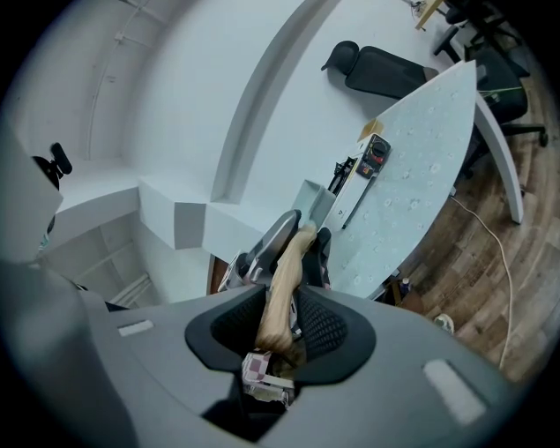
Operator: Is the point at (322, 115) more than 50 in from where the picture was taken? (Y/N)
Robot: N
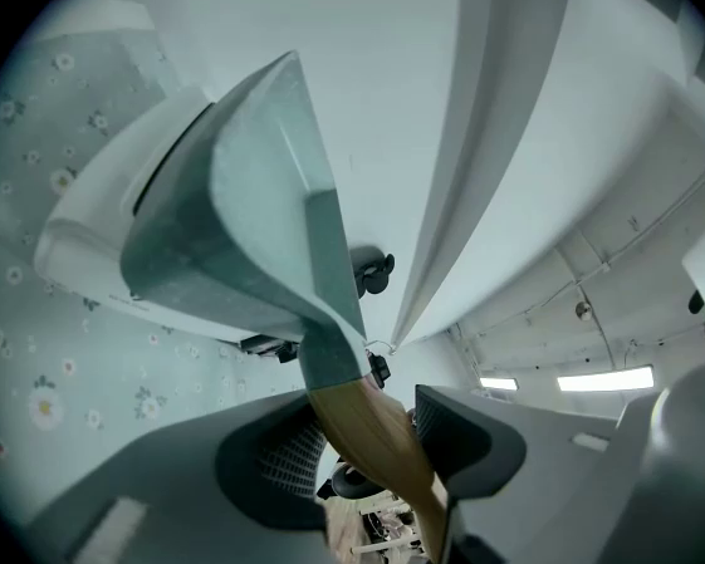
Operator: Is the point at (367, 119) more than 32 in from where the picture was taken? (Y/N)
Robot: N
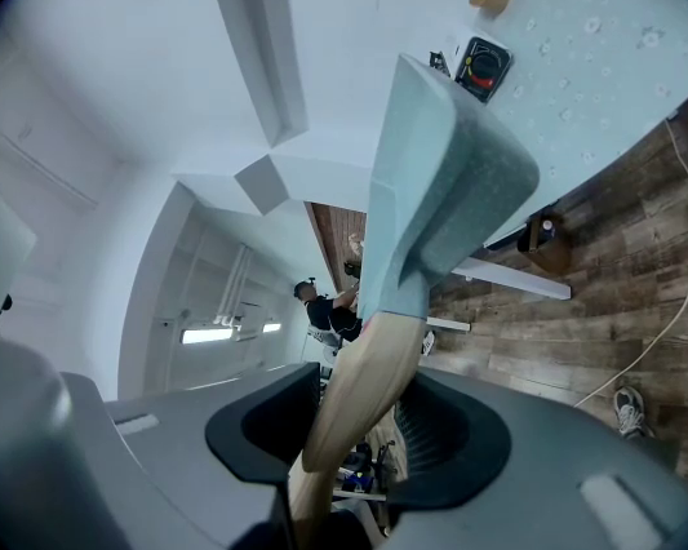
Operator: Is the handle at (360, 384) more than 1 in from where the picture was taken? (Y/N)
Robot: Y
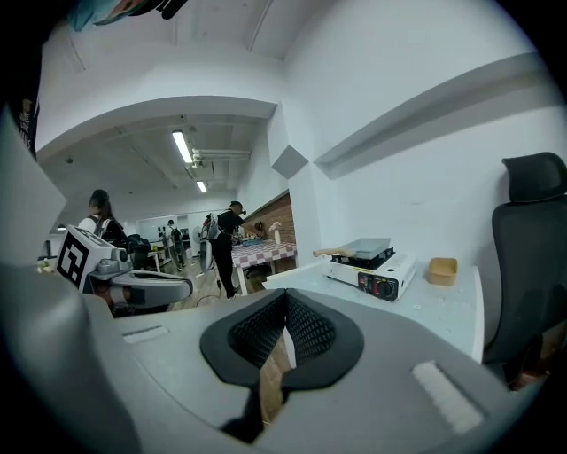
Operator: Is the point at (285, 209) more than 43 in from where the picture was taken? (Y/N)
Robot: Y
